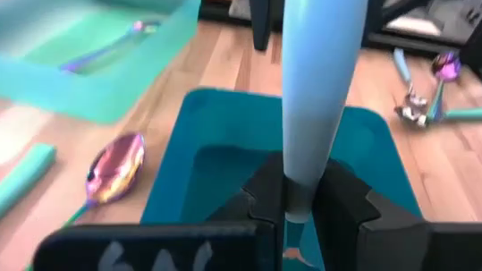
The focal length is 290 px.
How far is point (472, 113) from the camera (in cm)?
40.0
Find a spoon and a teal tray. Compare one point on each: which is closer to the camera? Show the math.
Spoon: pixel (118, 162), depth ~ 24.3 cm
Teal tray: pixel (56, 21), depth ~ 40.5 cm
Comparison: 24.3 < 40.5
Closer: spoon
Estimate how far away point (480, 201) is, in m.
0.301
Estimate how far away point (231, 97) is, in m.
0.266
